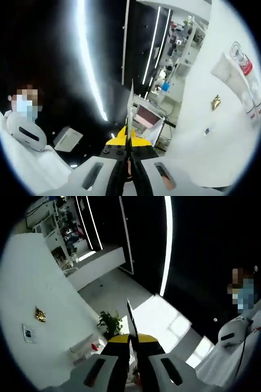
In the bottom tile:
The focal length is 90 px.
**How far from the small potted plant near 109,323 is the point at 86,283 in cm?**
240 cm.

**Give me the direct distance from the point at 113,266 to the point at 143,297. Measure in cm.**
165 cm.

**The small potted plant near 109,323: more than 40 cm from the lens or not? True or false?**
True.

**In this image, is the point at 86,283 over 400 cm away from the camera? True or false?**
False.

**Please determine how far apart the point at 77,269 and the point at 78,315 are. Measure in cm.**
137 cm.

**The point at 108,263 from the point at 183,326, distance in cm?**
337 cm.

**whats closer to the camera the point at 78,315 or the point at 77,269**
The point at 78,315.

**The point at 143,297 is how far from the camera in cm?**
307 cm.

